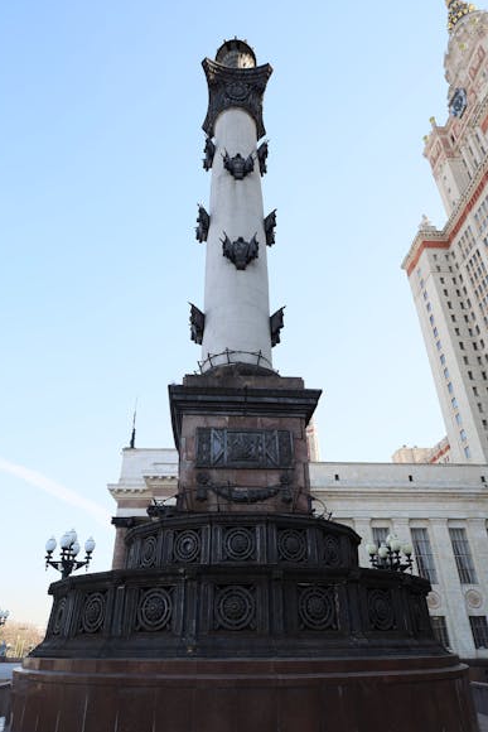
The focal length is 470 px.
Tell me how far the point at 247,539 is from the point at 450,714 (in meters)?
4.17

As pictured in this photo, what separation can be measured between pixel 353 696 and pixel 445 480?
34790 mm

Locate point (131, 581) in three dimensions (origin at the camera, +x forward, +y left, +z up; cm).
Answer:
(740, 184, -355)

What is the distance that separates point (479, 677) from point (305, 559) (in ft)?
90.5

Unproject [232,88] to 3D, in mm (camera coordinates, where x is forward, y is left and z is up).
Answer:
(21006, 495, 11565)

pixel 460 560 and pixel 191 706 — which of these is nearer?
pixel 191 706

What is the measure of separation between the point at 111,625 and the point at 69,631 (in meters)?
1.16

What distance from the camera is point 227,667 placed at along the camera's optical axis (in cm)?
605

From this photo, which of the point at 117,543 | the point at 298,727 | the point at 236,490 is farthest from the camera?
the point at 117,543

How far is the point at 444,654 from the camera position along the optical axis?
8.18m

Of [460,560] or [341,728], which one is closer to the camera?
[341,728]

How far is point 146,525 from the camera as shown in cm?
949

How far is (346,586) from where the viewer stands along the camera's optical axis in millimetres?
7534

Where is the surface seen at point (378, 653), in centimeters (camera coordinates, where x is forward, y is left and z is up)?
(700, -211, -452)

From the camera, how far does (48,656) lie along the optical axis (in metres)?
7.58

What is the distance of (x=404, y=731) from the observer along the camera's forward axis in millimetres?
6048

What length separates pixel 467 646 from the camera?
29.9 meters

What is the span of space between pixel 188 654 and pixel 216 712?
954 millimetres

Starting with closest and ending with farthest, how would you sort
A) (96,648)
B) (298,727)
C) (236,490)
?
(298,727)
(96,648)
(236,490)

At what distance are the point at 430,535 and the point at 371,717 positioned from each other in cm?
3181

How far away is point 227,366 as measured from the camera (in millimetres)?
13787

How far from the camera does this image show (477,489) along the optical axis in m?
36.0

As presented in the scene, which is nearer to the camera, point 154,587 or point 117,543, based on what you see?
point 154,587
